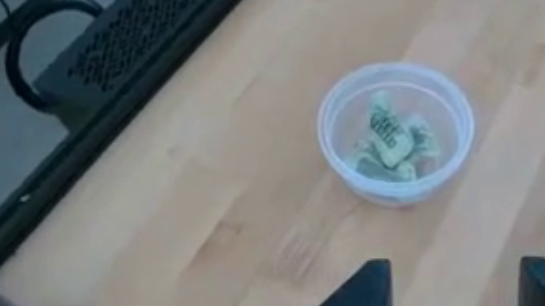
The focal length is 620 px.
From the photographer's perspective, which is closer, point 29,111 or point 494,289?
point 494,289

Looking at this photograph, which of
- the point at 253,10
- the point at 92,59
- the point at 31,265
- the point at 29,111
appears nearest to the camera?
the point at 31,265

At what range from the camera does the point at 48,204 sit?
0.477m

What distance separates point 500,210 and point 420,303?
0.308ft

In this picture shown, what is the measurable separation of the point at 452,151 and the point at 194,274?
7.69 inches

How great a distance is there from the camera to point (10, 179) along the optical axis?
1.591 metres

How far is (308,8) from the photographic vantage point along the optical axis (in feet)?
1.845

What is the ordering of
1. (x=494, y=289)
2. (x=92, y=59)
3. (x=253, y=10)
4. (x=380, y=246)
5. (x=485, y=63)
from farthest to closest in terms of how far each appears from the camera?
(x=92, y=59)
(x=253, y=10)
(x=485, y=63)
(x=380, y=246)
(x=494, y=289)

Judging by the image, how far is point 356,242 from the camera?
0.428m

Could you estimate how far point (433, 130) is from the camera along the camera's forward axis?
0.436m

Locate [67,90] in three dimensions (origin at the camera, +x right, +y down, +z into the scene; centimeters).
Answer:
(-27.5, -8.6, 92.1)

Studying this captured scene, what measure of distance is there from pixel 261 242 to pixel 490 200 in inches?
6.63

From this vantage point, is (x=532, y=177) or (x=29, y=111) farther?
(x=29, y=111)

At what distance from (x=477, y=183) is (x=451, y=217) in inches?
1.42

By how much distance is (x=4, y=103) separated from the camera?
5.684 ft

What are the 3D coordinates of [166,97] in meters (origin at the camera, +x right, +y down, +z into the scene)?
(-0.082, -0.044, 0.526)

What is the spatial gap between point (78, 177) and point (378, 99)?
0.756 ft

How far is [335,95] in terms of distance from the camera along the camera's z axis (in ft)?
1.431

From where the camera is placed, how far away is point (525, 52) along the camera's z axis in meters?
0.503

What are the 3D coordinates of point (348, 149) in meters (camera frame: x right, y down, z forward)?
(0.056, -0.003, 0.443)

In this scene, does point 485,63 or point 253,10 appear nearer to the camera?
point 485,63

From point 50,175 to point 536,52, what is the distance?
396 mm

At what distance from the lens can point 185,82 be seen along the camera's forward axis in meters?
0.533
